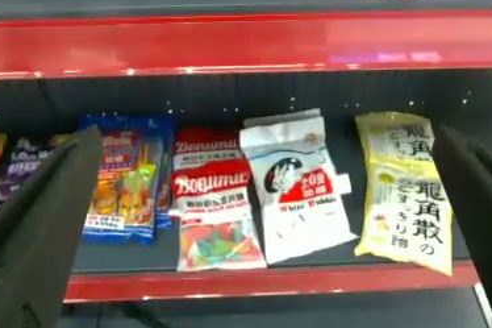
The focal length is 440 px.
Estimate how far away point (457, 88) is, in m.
0.76
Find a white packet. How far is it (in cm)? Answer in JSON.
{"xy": [294, 170], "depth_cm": 66.7}
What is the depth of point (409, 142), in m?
0.74
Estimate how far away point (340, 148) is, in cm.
75.2
